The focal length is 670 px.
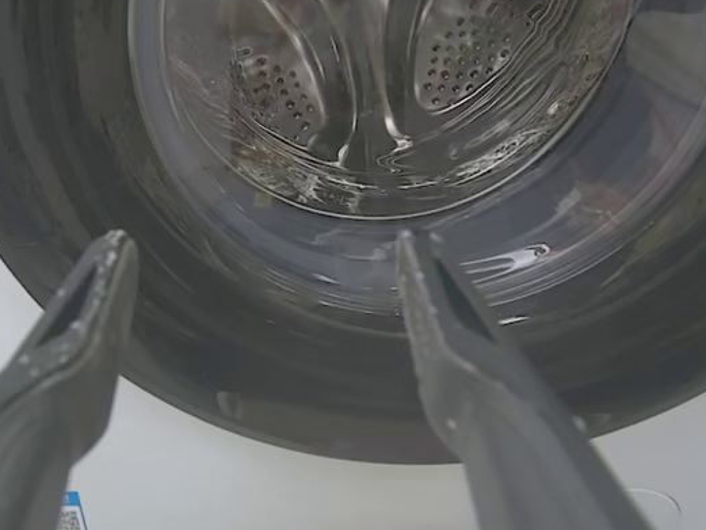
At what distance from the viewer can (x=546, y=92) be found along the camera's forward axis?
0.413m

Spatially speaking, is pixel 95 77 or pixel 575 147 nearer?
pixel 95 77

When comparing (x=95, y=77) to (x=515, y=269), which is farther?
(x=515, y=269)

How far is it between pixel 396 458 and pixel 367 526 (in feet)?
0.503

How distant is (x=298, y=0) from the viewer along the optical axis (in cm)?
36.8

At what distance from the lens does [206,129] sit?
14.89 inches

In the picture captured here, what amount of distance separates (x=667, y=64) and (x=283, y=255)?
24.2 centimetres

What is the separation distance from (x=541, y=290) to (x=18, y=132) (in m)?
0.305

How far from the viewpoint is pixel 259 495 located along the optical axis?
1.764 ft

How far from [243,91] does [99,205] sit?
109 millimetres

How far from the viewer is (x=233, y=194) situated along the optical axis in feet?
1.311

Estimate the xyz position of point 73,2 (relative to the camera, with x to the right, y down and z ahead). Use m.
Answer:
(-0.133, -0.125, 0.296)

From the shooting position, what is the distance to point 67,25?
0.986ft

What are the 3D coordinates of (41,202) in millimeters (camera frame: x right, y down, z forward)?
(-166, -33, 340)

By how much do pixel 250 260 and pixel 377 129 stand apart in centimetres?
11.6

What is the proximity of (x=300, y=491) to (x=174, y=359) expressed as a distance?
19.4cm

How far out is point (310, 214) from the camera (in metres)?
0.429

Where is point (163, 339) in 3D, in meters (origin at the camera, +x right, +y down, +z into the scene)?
(-0.113, 0.045, 0.394)

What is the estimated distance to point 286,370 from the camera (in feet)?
1.383

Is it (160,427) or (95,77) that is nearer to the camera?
(95,77)

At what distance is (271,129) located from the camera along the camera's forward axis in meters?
0.407
